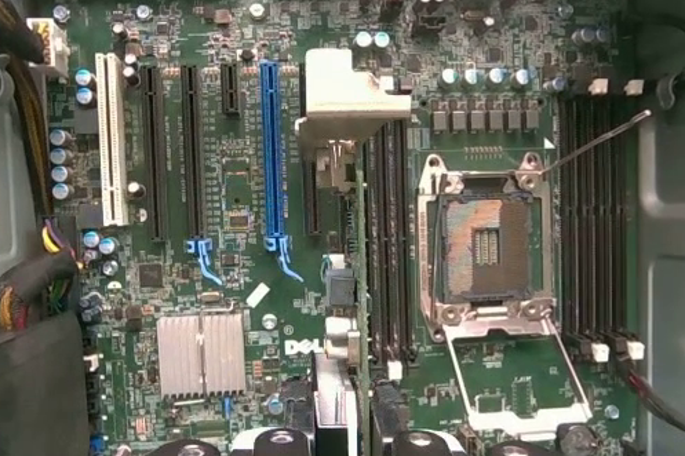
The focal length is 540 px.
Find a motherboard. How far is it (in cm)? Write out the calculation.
Position in the image: (247, 250)
Edges: (57, 213), (564, 208)
Size in the image = √((564 − 57)² + (213 − 208)²) = 507 px
Real size ≈ 27.5 cm
Depth = focal length × real size ÷ size in the image = 540 × 27.5 ÷ 507 = 29.3 cm
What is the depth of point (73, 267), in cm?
23.4
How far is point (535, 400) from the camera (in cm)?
30.8
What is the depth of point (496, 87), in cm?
29.7
